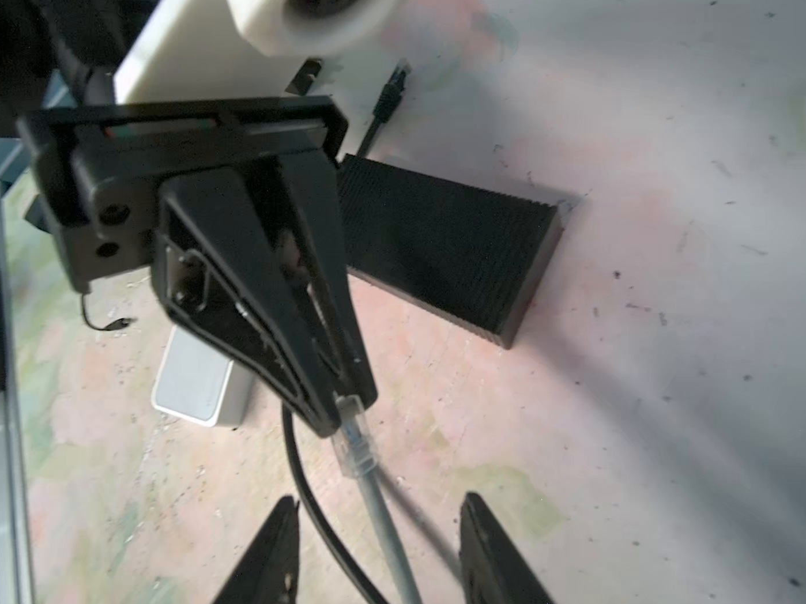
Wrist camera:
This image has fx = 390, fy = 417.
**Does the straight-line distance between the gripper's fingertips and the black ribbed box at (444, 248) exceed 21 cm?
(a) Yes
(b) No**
(b)

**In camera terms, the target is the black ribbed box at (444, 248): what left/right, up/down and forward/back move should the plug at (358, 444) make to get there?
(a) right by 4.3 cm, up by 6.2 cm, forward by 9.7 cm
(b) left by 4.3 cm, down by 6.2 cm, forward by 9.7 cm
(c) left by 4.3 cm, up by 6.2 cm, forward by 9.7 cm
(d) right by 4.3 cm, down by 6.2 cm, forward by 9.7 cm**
(a)

